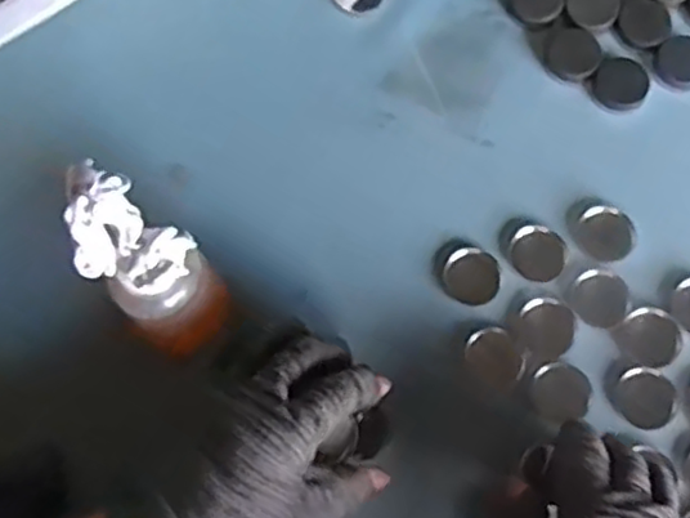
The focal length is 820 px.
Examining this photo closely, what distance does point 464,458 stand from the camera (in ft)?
1.473

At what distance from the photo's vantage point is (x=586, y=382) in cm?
45.7

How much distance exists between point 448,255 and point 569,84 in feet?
0.447

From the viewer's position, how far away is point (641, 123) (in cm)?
49.9

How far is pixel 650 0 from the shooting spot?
0.518 meters

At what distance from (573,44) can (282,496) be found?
0.329 m

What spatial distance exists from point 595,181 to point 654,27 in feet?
0.364

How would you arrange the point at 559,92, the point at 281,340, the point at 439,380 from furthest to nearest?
the point at 559,92, the point at 439,380, the point at 281,340

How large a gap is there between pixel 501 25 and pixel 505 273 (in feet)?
0.547

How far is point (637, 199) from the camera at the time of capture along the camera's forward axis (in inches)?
19.06

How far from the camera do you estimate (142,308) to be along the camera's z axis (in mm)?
407

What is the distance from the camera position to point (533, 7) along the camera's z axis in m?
0.523

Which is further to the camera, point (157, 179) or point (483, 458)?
point (157, 179)

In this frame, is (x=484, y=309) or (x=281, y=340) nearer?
(x=281, y=340)

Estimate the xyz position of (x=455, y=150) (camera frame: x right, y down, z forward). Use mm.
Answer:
(68, -67, 506)

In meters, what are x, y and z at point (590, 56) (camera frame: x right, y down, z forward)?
(0.154, -0.128, 0.513)

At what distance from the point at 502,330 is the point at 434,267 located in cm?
5.4

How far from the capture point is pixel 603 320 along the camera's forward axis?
1.527ft

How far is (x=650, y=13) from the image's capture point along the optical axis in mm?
515

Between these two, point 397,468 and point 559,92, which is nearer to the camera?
point 397,468

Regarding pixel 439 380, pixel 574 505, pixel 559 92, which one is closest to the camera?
pixel 574 505

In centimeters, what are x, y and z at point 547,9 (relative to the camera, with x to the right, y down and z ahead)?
(12.9, -15.9, 52.1)

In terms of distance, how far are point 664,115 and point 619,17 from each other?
71 mm
